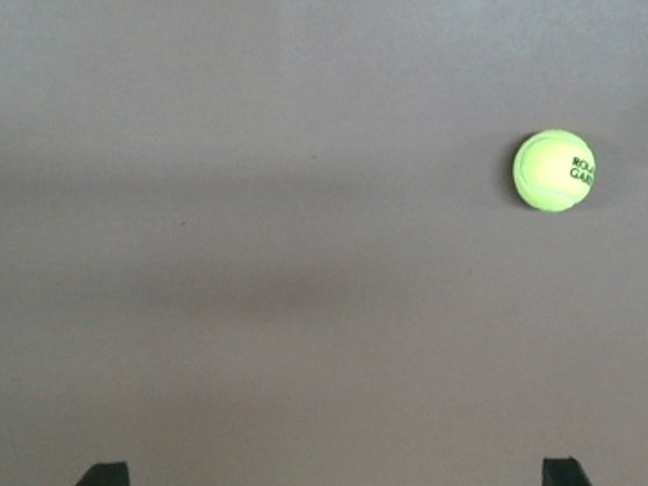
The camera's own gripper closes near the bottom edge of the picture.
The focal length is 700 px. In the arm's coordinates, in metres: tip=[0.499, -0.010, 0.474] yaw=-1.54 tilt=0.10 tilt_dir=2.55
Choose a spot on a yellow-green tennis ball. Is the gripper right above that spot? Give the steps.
Yellow-green tennis ball: pixel (553, 168)
Spot straight below the gripper: (397, 178)
Error right in the image: about 0.129 m
Error up in the image: about 0.017 m
Image right, in the arm's axes = (cos(yaw), sin(yaw)) = (cos(-1.54), sin(-1.54)) = (0.031, -1.000)
Image up, in the arm's axes = (-sin(yaw), cos(yaw)) = (1.000, 0.031)
Move = error right * image right + error up * image up = 0.129 * (0.031, -1.000) + 0.017 * (1.000, 0.031) = (0.021, -0.128) m
Target = tip + move = (0.499, -0.010) + (0.021, -0.128) = (0.520, -0.138) m
Length of the move = sqrt(0.021^2 + (-0.128)^2) = 0.130 m
Lined up (within 0.02 m)? 0.130 >= 0.02, so no
